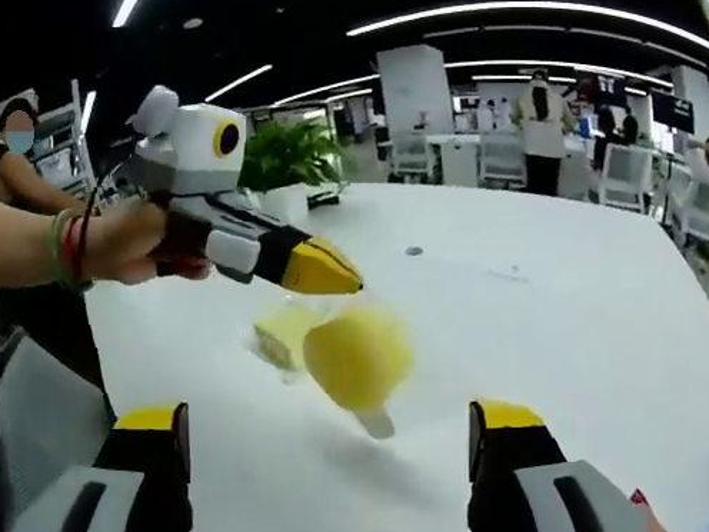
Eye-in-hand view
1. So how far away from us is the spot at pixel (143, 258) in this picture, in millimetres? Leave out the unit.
197
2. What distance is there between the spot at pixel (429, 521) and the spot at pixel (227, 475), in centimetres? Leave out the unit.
19.5
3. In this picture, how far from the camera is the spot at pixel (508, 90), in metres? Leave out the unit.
4.468
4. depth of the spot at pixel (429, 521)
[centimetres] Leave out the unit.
17.3
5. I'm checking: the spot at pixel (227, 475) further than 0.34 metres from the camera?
No
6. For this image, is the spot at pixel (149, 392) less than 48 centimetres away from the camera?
Yes
